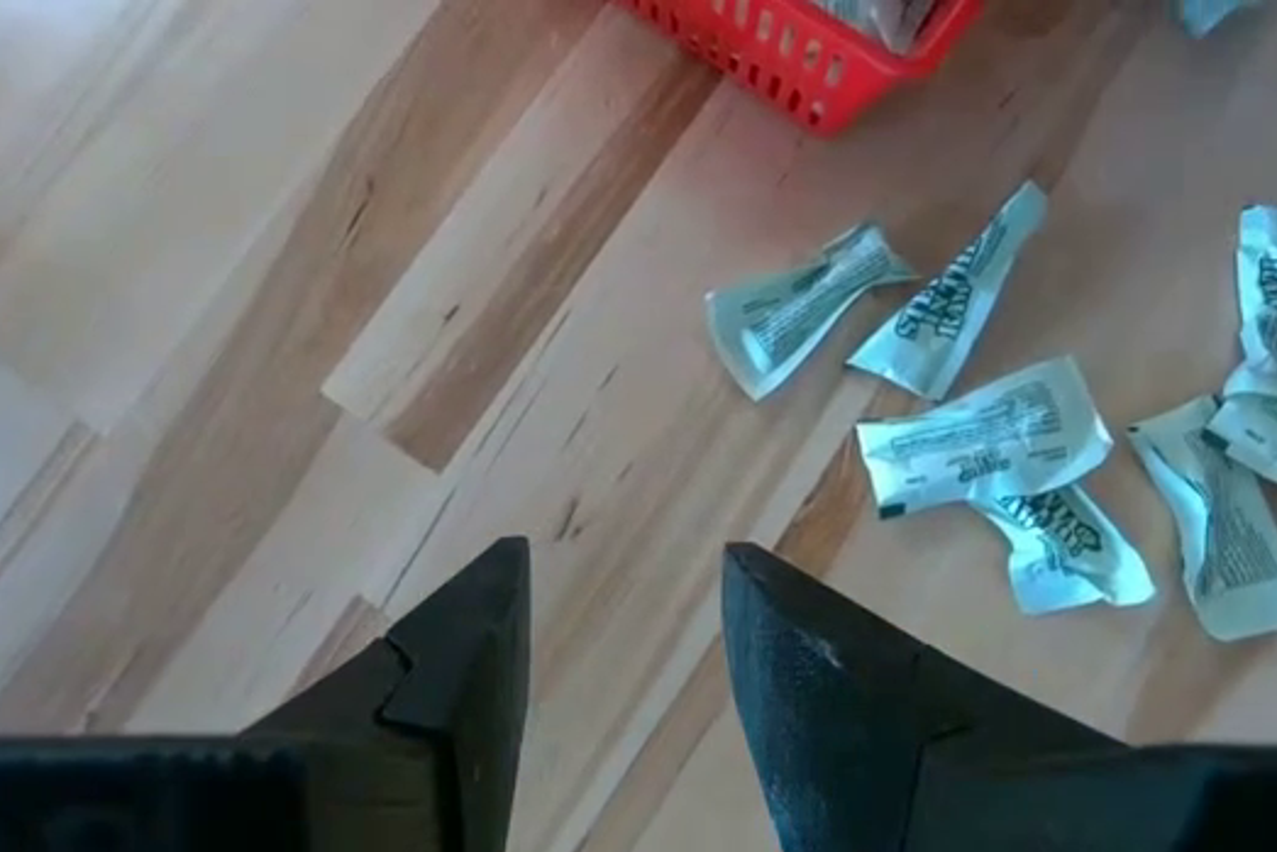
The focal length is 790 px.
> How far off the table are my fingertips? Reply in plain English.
I'd estimate 4.3 in.
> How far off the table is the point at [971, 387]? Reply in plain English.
It's 0.0 in up.
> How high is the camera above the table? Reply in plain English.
The camera is at 8.7 in.
